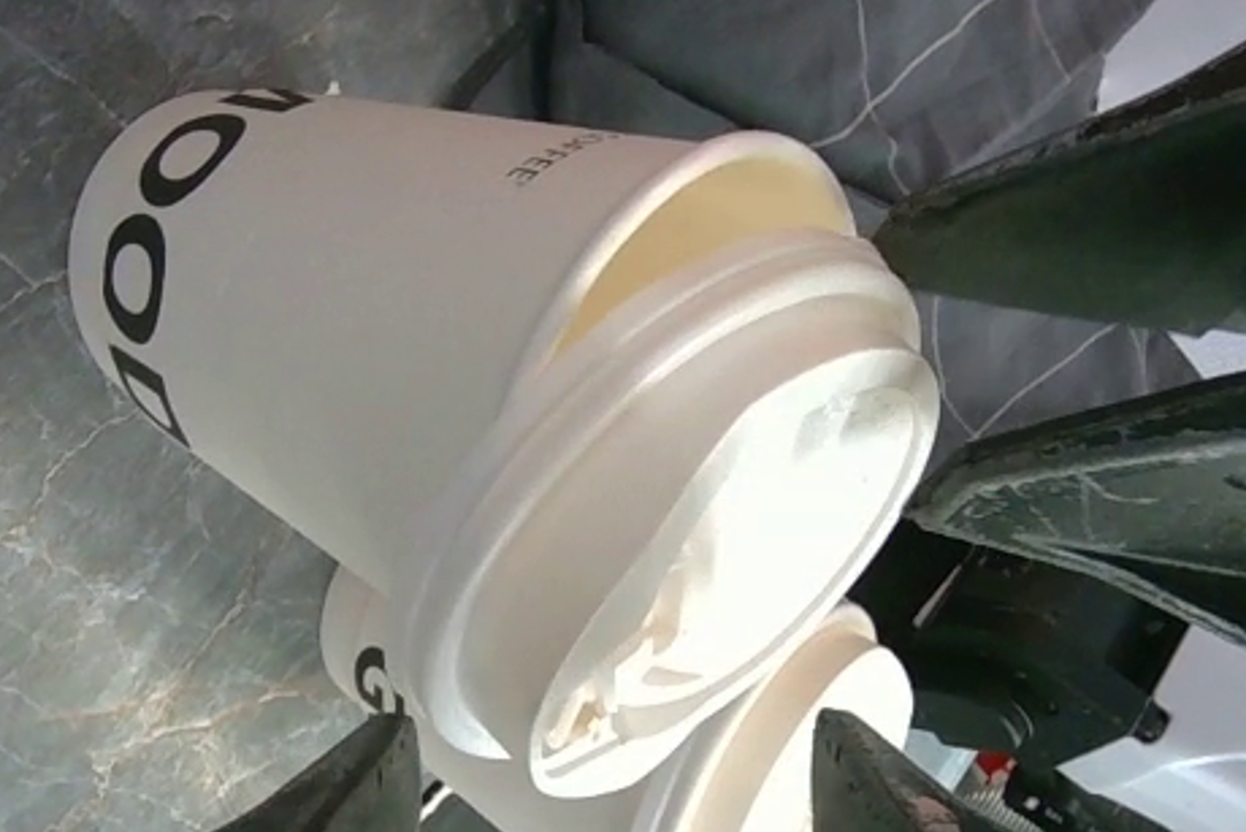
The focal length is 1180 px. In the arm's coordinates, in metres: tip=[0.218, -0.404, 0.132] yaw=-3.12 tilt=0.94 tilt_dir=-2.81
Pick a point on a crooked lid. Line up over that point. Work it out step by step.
Crooked lid: pixel (705, 565)
Going straight down, the gripper lands at: (75, 443)
Gap right in the picture ~ 0.014 m
Gap up in the picture ~ 0.019 m, after correcting for the viewing angle (in raw pixels, the point is below the landing spot)
Picture right, in the arm's axes = (cos(yaw), sin(yaw)) = (cos(-3.12), sin(-3.12)) = (-1.000, -0.022)
Picture up, in the arm's axes = (-sin(yaw), cos(yaw)) = (0.022, -1.000)
Move = gap right * picture right + gap up * picture up = 0.014 * (-1.000, -0.022) + 0.019 * (0.022, -1.000) = (-0.014, -0.019) m
Goal = tip + move = (0.218, -0.404) + (-0.014, -0.019) = (0.204, -0.423) m
Distance to move = sqrt((-0.014)**2 + (-0.019)**2) = 0.024 m
Already lined up (within 0.02 m)? 0.024 >= 0.02, so no
